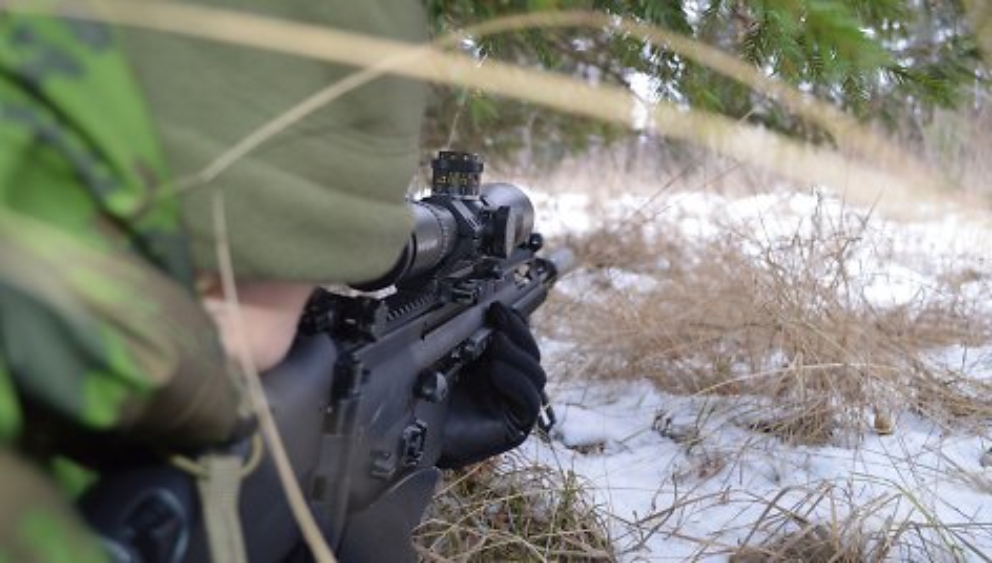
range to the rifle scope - 1.21 meters
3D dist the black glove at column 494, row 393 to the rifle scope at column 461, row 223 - 0.17 meters
